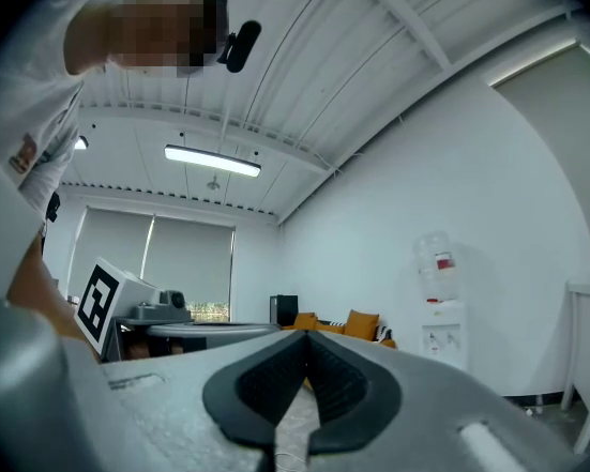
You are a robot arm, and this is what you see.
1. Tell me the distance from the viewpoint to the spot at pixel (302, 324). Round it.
roughly 2.18 m
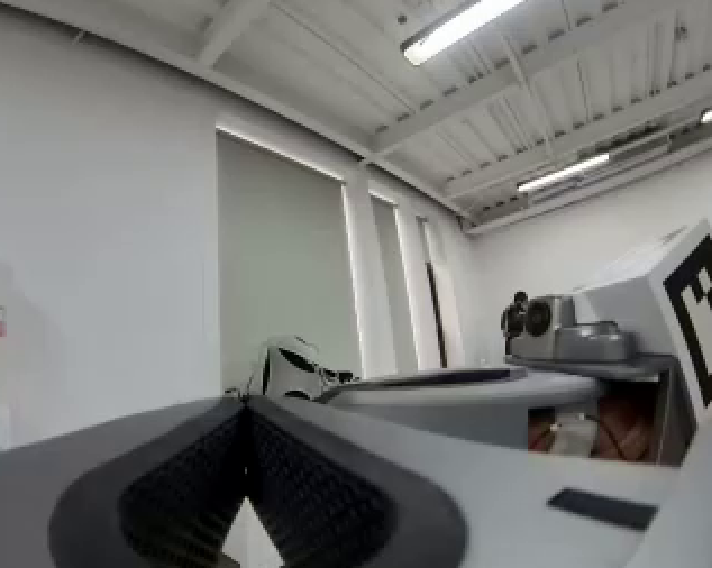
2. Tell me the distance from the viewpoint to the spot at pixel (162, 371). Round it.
roughly 1.40 m
